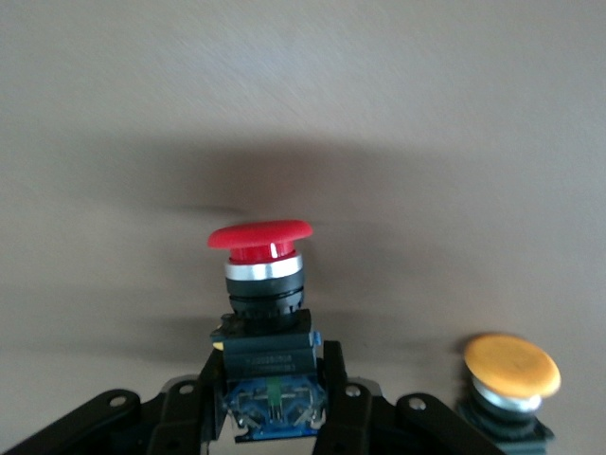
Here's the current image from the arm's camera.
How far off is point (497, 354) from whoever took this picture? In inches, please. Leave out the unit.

6.8

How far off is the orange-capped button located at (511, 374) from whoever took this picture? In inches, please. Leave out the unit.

6.3

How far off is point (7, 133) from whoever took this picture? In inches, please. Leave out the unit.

5.9

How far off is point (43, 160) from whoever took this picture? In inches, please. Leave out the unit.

6.1

